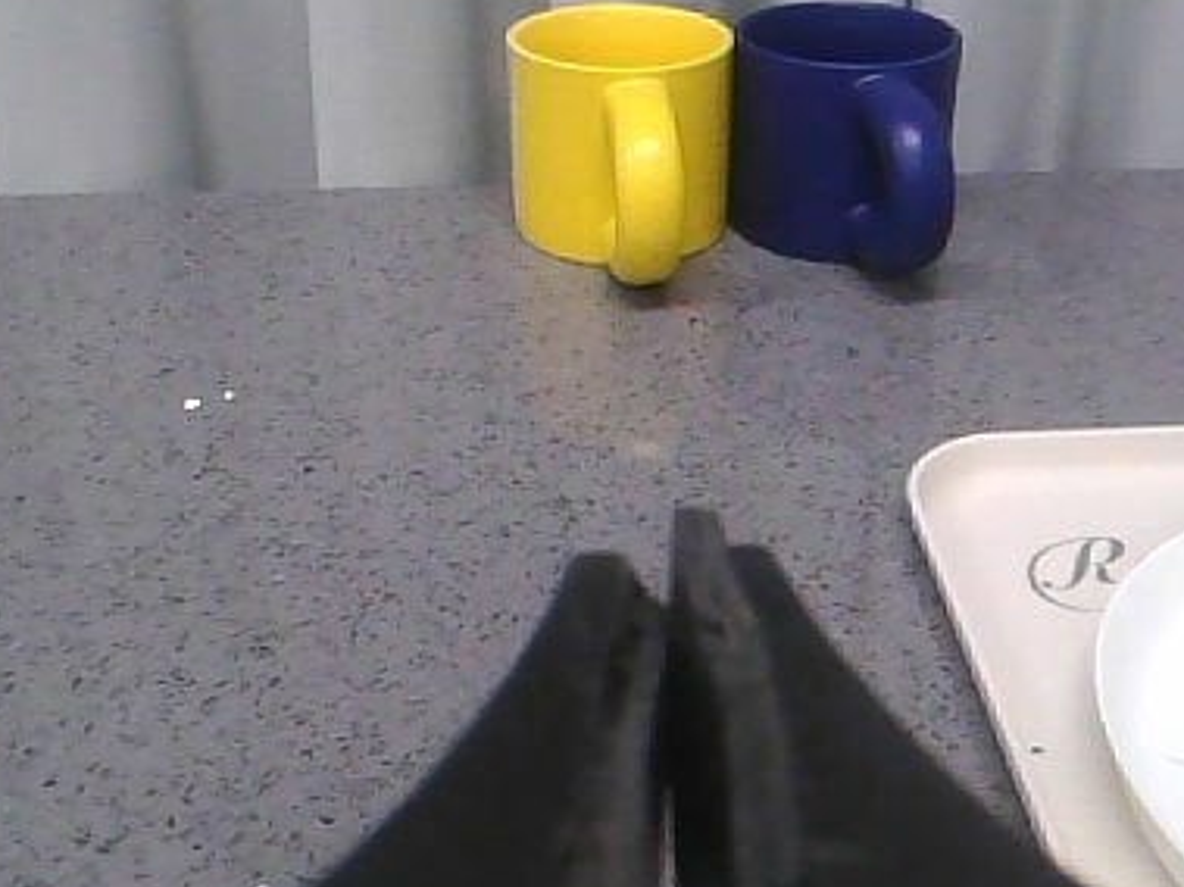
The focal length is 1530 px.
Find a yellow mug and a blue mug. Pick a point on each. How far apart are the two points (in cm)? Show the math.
Yellow mug: at (620, 82), depth ≈ 56.5 cm
Blue mug: at (841, 176), depth ≈ 58.6 cm
Gap in the image plane ≈ 9.1 cm
Depth gap = 58.6 - 56.5 = 2.1 cm
Total distance = √(gap in the image plane² + depth gap²) = √(9.1² + 2.1²) = 9.3 cm
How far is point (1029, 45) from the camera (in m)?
0.674
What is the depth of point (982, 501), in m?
0.452
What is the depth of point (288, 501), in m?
0.452
